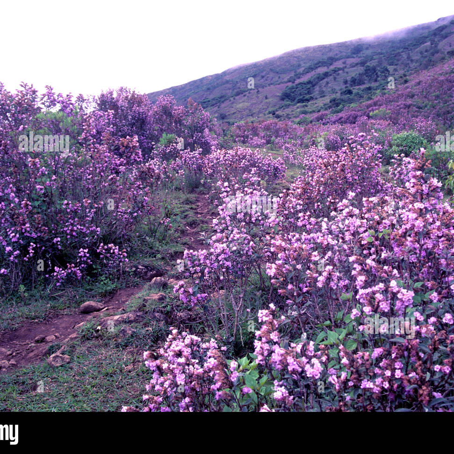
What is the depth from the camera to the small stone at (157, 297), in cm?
436.7
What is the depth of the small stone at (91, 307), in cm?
459.8
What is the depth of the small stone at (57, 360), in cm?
352.5
